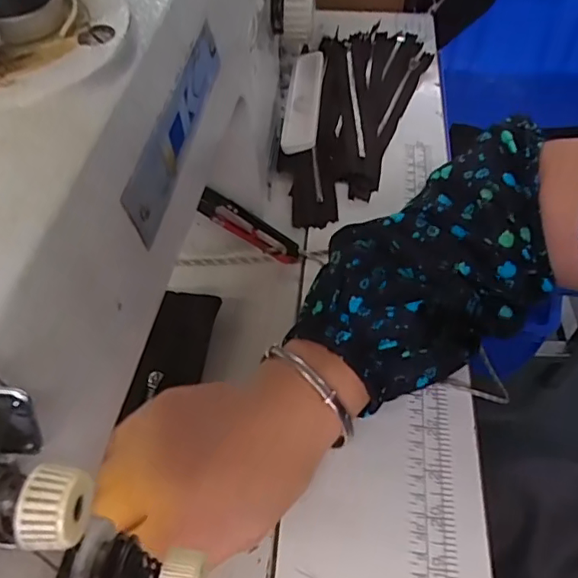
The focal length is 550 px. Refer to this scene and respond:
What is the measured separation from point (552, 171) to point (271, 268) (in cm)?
19.4

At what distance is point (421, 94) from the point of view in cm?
50.3

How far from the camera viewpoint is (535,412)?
3.422 feet

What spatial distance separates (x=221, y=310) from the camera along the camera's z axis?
0.381m

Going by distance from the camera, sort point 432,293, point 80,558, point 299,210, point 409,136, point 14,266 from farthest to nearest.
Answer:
1. point 409,136
2. point 299,210
3. point 432,293
4. point 80,558
5. point 14,266

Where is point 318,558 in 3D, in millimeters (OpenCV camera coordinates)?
(15, 141, 288)

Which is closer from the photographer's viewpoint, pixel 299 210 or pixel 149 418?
pixel 149 418

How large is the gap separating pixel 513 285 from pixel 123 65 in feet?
0.798

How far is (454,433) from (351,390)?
0.270 feet

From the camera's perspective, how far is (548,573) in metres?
0.401

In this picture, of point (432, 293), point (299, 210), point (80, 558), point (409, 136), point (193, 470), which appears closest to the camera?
point (80, 558)

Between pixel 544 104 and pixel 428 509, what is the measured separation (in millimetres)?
924

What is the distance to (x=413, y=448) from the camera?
322mm

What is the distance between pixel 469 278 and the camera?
12.22 inches

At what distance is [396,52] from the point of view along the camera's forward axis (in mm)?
518

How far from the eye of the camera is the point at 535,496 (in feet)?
1.480

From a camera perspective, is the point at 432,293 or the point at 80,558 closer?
the point at 80,558

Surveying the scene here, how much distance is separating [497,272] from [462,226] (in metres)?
0.033

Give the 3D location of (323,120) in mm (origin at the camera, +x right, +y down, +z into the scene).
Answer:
(30, -147, 479)

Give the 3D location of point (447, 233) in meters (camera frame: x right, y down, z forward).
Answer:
(0.091, -0.032, 0.316)

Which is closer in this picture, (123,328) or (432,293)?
(123,328)

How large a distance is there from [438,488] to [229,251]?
0.687 ft

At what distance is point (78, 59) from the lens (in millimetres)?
165
